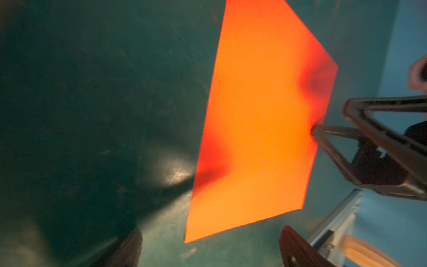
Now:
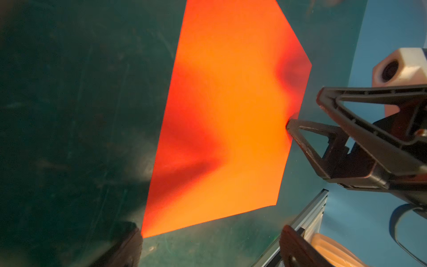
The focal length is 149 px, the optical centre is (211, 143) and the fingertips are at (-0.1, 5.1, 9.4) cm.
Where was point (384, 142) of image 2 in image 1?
[418, 154]
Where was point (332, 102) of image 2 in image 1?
[359, 113]
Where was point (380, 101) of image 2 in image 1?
[416, 110]
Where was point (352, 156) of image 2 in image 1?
[384, 162]
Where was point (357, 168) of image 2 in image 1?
[390, 175]
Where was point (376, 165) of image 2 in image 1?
[411, 176]
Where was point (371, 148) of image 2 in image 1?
[404, 159]
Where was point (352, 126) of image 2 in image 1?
[382, 138]
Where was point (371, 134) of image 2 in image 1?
[403, 146]
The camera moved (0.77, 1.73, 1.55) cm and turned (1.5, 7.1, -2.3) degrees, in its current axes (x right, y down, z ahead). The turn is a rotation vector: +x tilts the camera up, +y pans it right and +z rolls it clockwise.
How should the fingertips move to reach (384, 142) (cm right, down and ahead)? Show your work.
In image 1: (418, 154)
Lens distortion: small, but non-square pixels can throw off triangulation
Estimated depth ≈ 10.7 cm
Right of the camera = (x − centre x) × depth / focal length = (384 − 211) × 10.7 / 149 = 12.4 cm
Down from the camera = (y − centre y) × depth / focal length = (142 − 143) × 10.7 / 149 = -0.1 cm
Offset = (right, down, depth) − fingertips = (12.4, -0.1, 10.7) − (-0.1, 5.1, 9.4) = (12.5, -5.2, 1.3) cm
Between the fingers? no
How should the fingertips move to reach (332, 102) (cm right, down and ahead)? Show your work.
In image 1: (359, 113)
Lens distortion: small
Corrected for the turn = (359, 113) rotated by (-1.5, -7.1, 2.3) degrees = (327, 125)
Disparity in y = 125 − 102 = 23 px
Pixels from centre = 125 − 143 = -18 px
Depth = (focal length × move down − pixels from centre × move ahead) / disparity = (149 × 1.73 − (-18) × 1.55) / 23 = (257.77 − (-27.9)) / 23 = 285.67 / 23 = 12.4 cm
Right of the camera ≈ 10.0 cm
Down from the camera ≈ -3.2 cm
Offset = (right, down, depth) − fingertips = (10.0, -3.2, 12.4) − (-0.1, 5.1, 9.4) = (10.1, -8.3, 3.0) cm
Between the fingers? no
